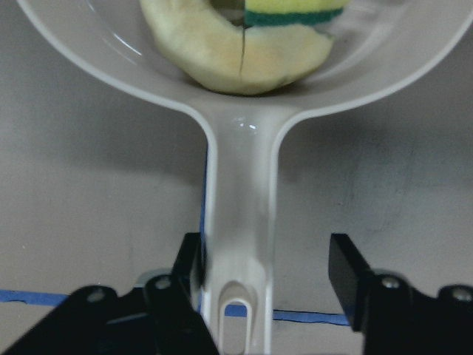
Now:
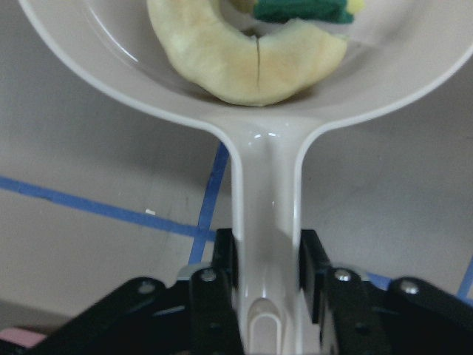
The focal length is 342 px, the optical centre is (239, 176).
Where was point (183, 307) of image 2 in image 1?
on the gripper
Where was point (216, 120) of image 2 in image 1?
moved
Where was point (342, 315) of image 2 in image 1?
on the gripper
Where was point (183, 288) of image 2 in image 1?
on the gripper
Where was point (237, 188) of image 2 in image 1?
moved
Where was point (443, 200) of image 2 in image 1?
out of view
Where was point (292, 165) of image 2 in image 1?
moved
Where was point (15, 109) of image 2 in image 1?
out of view
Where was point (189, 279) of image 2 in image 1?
on the gripper
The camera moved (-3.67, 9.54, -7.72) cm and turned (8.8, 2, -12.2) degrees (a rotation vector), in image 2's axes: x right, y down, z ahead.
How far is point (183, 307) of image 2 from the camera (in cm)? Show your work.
In image 1: it moves with the camera, so can't triangulate
Depth ~ 10.0 cm
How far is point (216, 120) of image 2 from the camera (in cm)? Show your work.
In image 1: it moved, so can't triangulate
Depth ~ 15.1 cm
